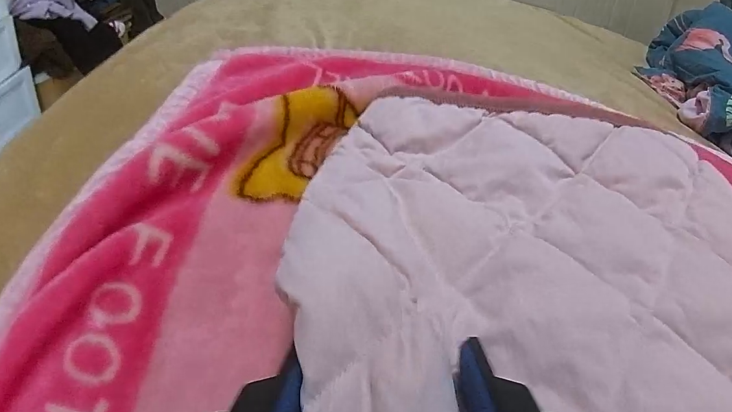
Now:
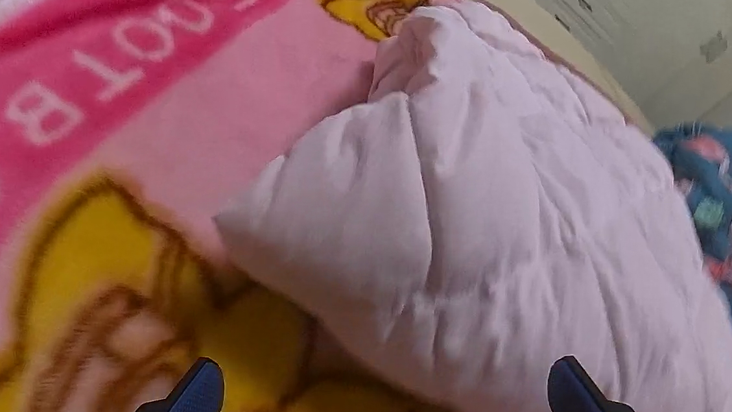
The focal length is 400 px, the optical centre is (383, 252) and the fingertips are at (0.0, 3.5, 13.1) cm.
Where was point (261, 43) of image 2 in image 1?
[195, 294]
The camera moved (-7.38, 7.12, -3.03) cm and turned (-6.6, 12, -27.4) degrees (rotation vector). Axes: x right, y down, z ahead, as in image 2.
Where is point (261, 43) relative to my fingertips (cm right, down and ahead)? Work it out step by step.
Match in image 1: (195, 294)
Lens distortion: large, but it has little effect on this depth
Corrected for the turn = (195, 294) rotated by (6.6, -12, 27.4) degrees = (94, 126)
Disparity in x = 94 - 261 = -167 px
Pixels from centre = 94 - 383 = -289 px
Depth = (focal length · move right - pixels from centre · move ahead) / disparity = (400 · (-7.38) - (-289) · (-3.03)) / (-167) = (-2952 - 875.67) / (-167) = -3827.67 / (-167) = 22.9 cm
Right of the camera ≈ -8.0 cm
Down from the camera ≈ -13.7 cm
Offset = (right, down, depth) - fingertips = (-8.0, -13.7, 22.9) - (0.0, 3.5, 13.1) = (-8.0, -17.2, 9.8) cm
Between the fingers? no
